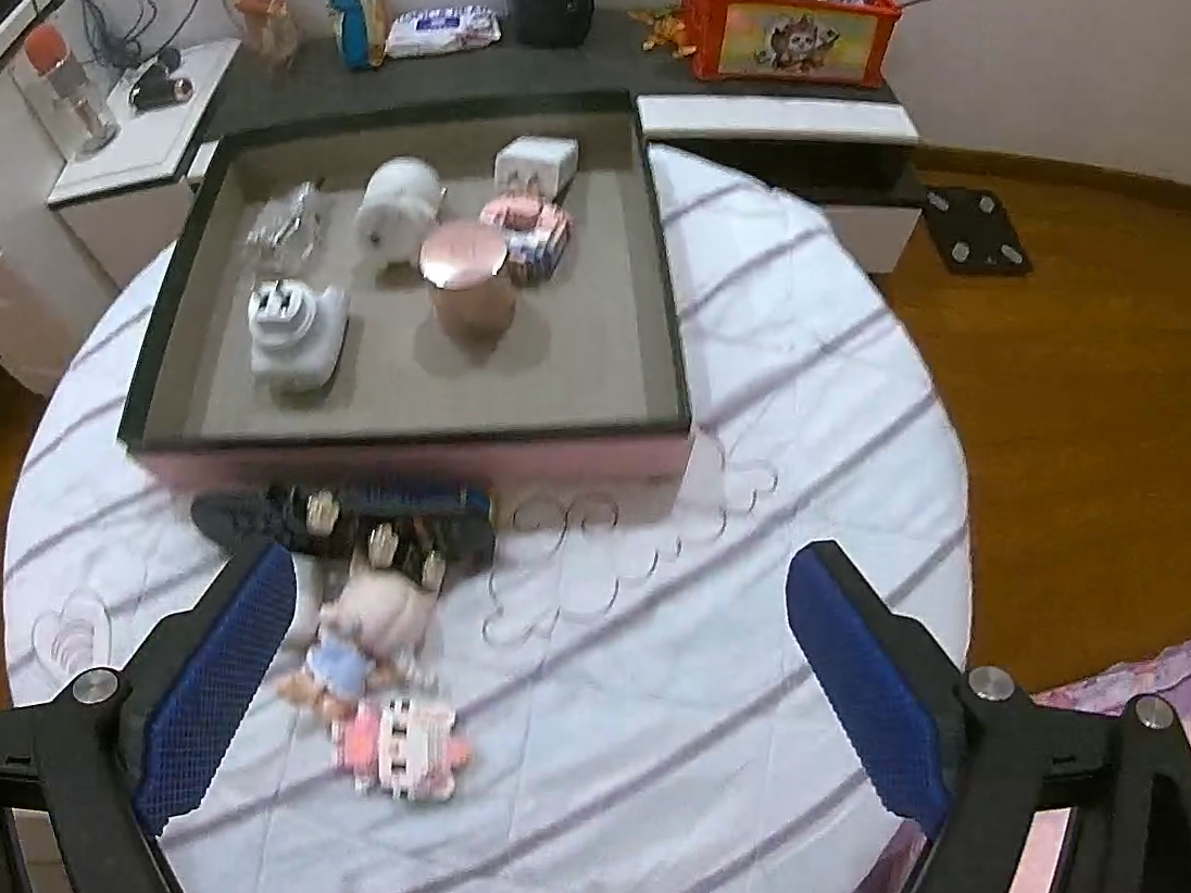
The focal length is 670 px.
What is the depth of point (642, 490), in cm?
31.8
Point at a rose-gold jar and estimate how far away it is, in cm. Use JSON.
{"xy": [461, 263], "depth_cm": 32.8}
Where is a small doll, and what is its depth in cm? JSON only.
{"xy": [400, 747], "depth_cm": 24.1}
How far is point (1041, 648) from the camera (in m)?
0.818
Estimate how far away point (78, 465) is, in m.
0.339
